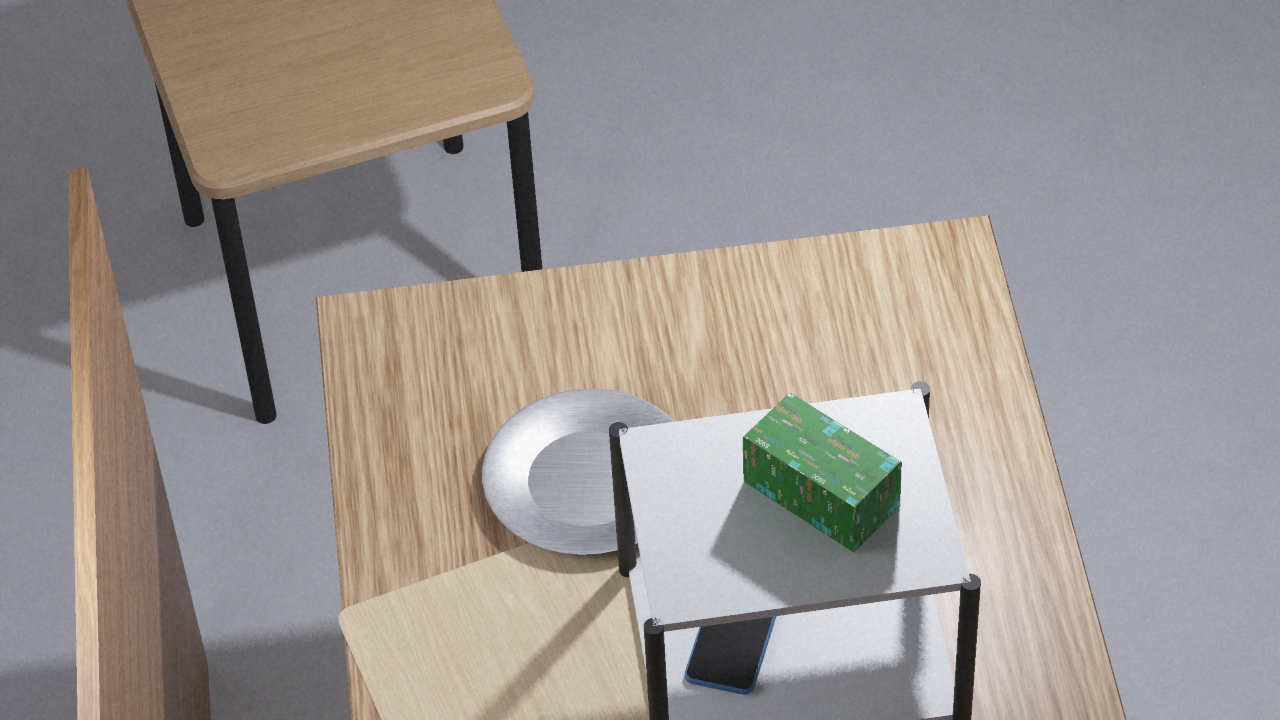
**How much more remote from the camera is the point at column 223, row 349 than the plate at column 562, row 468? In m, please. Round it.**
roughly 1.0 meters

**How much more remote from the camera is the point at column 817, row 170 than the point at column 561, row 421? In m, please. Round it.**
roughly 1.2 meters

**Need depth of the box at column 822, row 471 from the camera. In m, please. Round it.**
roughly 3.0 meters

